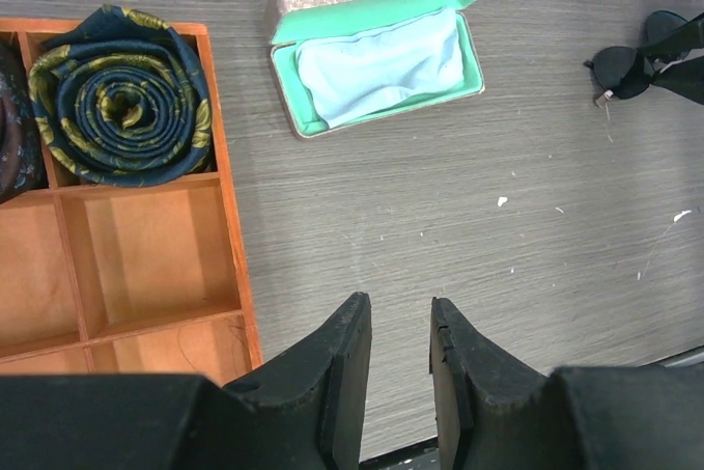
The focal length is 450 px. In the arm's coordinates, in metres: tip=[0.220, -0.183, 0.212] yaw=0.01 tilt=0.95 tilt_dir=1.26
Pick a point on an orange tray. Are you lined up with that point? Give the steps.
Orange tray: pixel (108, 285)
Spot straight below the gripper: (295, 279)
Offset right in the picture ≈ -0.119 m
Offset up in the picture ≈ -0.001 m
Picture right, in the arm's axes = (cos(yaw), sin(yaw)) = (cos(0.01), sin(0.01)) = (1.000, 0.010)
Picture up, in the arm's axes = (-sin(yaw), cos(yaw)) = (-0.010, 1.000)
Move = offset right · picture right + offset up · picture up = -0.119 · (1.000, 0.010) + (-0.001) · (-0.010, 1.000) = (-0.119, -0.002) m
New position = tip + move = (0.220, -0.183) + (-0.119, -0.002) = (0.101, -0.185) m
Distance to move = √((-0.119)² + (-0.002)²) = 0.119 m
Lined up (within 0.02 m)? 0.119 ≥ 0.02, so no
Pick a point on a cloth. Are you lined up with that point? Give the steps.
Cloth: pixel (386, 64)
Spot straight below the gripper: (295, 279)
Offset right in the picture ≈ 0.064 m
Offset up in the picture ≈ 0.163 m
Picture right, in the arm's axes = (cos(yaw), sin(yaw)) = (cos(0.01), sin(0.01)) = (1.000, 0.010)
Picture up, in the arm's axes = (-sin(yaw), cos(yaw)) = (-0.010, 1.000)
Move = offset right · picture right + offset up · picture up = 0.064 · (1.000, 0.010) + 0.163 · (-0.010, 1.000) = (0.062, 0.164) m
New position = tip + move = (0.220, -0.183) + (0.062, 0.164) = (0.282, -0.019) m
Distance to move = √(0.062² + 0.164²) = 0.175 m
Lined up (within 0.02 m)? 0.175 ≥ 0.02, so no
